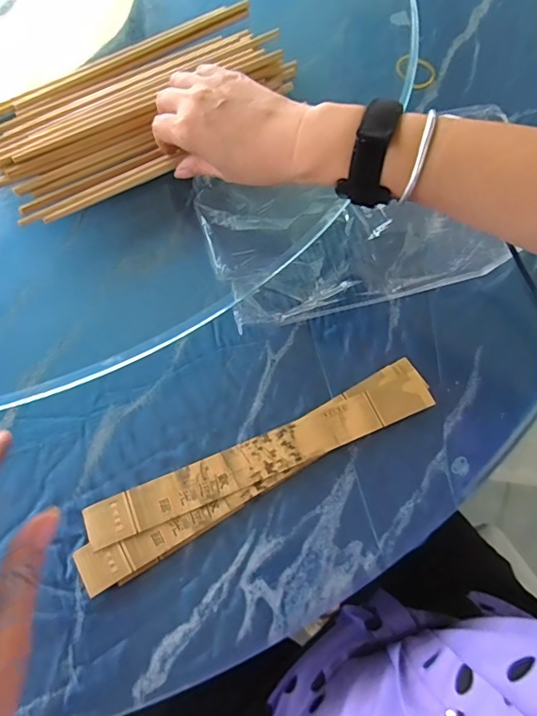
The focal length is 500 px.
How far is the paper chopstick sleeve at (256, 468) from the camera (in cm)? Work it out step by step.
Opposite edges: (87, 533), (426, 385)
Physical size ≈ 26.7 cm
Apparent size = √((426 − 87)² + (533 − 385)²) = 370 px
Distance from the camera = focal length × physical size ÷ apparent size = 500 × 26.7 ÷ 370 = 36.1 cm
